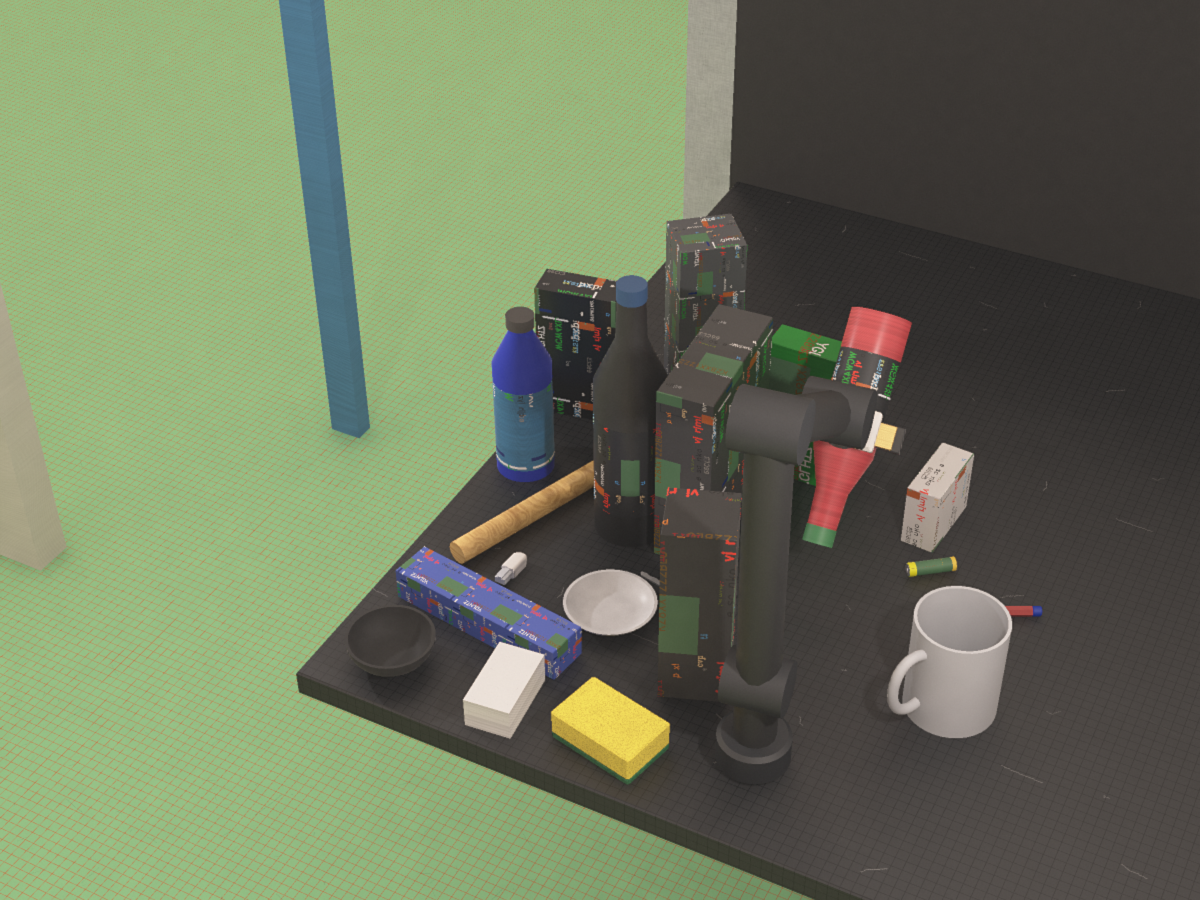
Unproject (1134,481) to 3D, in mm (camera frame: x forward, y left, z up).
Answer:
(1998, -575, -34)

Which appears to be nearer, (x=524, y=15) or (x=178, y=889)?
(x=178, y=889)

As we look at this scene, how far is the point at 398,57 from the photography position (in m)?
4.587

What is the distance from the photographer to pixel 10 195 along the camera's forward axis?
13.410 feet

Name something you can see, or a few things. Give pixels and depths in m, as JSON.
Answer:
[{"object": "bottle", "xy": [626, 424], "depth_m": 1.820}]

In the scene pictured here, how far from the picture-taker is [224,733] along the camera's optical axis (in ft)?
9.330

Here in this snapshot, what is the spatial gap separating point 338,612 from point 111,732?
0.413 m

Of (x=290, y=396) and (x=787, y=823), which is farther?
(x=290, y=396)

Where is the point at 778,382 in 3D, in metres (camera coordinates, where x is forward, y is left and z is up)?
(1.937, -0.186, 0.070)

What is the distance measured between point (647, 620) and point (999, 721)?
13.66 inches

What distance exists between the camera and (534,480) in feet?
6.578

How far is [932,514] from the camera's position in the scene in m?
1.881

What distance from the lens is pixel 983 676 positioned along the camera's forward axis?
5.466ft

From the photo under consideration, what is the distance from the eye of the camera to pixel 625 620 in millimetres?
1831

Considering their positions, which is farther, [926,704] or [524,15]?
[524,15]

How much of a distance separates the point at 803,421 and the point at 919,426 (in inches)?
27.44

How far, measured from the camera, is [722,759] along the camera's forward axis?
166.9 cm

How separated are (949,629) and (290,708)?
4.652 feet
